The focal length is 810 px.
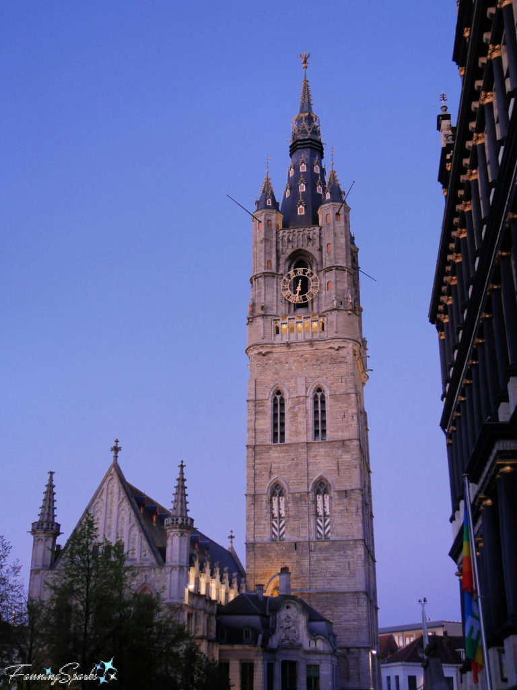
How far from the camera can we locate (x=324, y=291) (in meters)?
67.2

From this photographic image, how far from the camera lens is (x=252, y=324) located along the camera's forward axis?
6712 cm

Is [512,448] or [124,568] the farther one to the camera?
[124,568]

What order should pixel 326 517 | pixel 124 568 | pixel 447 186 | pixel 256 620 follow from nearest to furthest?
pixel 447 186 → pixel 124 568 → pixel 256 620 → pixel 326 517

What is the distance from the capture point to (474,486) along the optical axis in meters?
22.8

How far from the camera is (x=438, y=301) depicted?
3403cm

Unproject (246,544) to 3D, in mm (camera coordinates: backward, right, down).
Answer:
(-60250, -872, 14725)

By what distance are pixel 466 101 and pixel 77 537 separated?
24.1 metres

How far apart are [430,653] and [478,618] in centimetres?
648

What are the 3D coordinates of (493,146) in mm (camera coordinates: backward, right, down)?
(-22375, 6449, -5450)

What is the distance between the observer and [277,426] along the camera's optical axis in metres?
63.5

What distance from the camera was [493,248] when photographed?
2075cm

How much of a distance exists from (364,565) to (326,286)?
888 inches

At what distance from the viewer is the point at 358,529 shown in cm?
5875

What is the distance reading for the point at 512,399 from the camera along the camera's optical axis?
60.1 feet

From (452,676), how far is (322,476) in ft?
83.7

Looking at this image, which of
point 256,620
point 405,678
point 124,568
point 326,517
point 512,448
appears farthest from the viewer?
point 405,678

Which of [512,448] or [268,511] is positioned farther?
[268,511]

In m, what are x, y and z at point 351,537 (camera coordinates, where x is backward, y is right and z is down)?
(-58.59, 6.71, 13.84)

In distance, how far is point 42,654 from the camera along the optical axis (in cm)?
3797

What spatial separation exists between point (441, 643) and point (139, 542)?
1381 inches

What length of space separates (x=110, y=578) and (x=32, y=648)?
14.7ft
